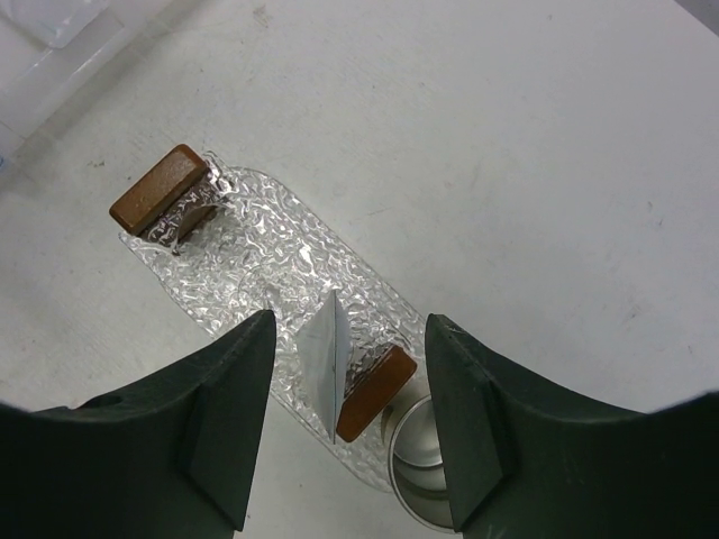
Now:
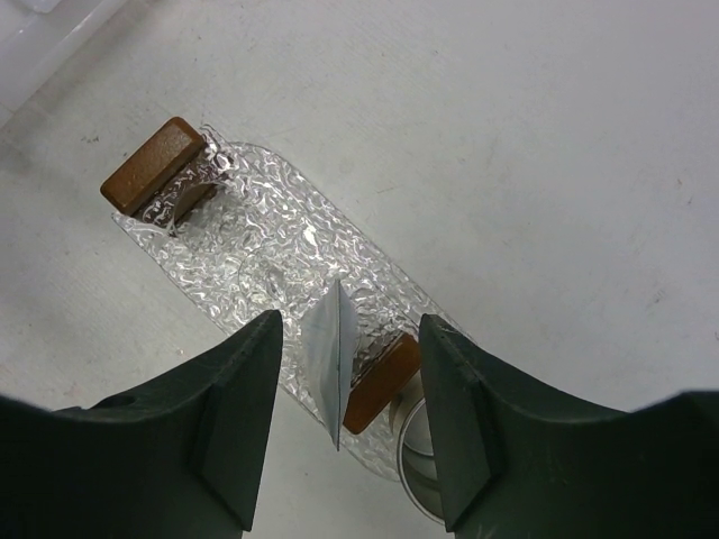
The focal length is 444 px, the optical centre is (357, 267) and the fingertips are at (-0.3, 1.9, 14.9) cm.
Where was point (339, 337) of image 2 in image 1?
[335, 342]
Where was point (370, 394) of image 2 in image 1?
[362, 404]
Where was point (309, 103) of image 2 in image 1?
[304, 131]
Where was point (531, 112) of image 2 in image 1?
[513, 140]
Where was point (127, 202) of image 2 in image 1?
[134, 223]
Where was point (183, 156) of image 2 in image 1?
[187, 180]
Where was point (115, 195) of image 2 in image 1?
[123, 217]
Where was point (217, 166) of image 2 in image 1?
[219, 190]
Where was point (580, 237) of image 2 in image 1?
[560, 256]
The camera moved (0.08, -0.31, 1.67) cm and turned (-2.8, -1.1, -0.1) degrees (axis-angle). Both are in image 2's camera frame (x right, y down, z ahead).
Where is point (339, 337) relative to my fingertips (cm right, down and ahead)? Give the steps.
Match in image 1: (335, 342)
Lens distortion: small
With the camera's turn undone = (335, 342) rotated by (2.8, 1.1, 0.1) degrees = (344, 320)
Disparity in y = 320 − 337 = -17 px
Pixels from centre = 320 − 267 = 53 px
Depth = (focal length × move down − pixels from centre × move ahead) / disparity = (444 × (-0.31) − 53 × 1.67) / (-17) = (-137.64 − 88.51) / (-17) = -226.15 / (-17) = 13.3 cm
Right of the camera = (x − centre x) × depth / focal length = (339 − 357) × 13.3 / 444 = -0.5 cm
Down from the camera = (y − centre y) × depth / focal length = (337 − 267) × 13.3 / 444 = 2.1 cm
From the fingertips = (right, down, depth) − fingertips = (-0.5, 2.1, 13.3) − (-0.3, 1.9, 14.9) = (-0.2, 0.2, -1.6) cm
Between the fingers? maybe
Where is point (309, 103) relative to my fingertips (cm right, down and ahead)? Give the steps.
Match in image 1: (304, 131)
Lens distortion: small
With the camera's turn undone = (304, 131) rotated by (2.8, 1.1, 0.1) degrees = (312, 107)
Disparity in y = 107 − 103 = 4 px, too small to triangulate
Depth by eye ≈ 32.4 cm
Right of the camera = (x − centre x) × depth / focal length = (309 − 357) × 32.4 / 444 = -3.5 cm
Down from the camera = (y − centre y) × depth / focal length = (103 − 267) × 32.4 / 444 = -12.0 cm
From the fingertips = (right, down, depth) − fingertips = (-3.5, -12.0, 32.4) − (-0.3, 1.9, 14.9) = (-3.2, -13.9, 17.5) cm
Between the fingers? no
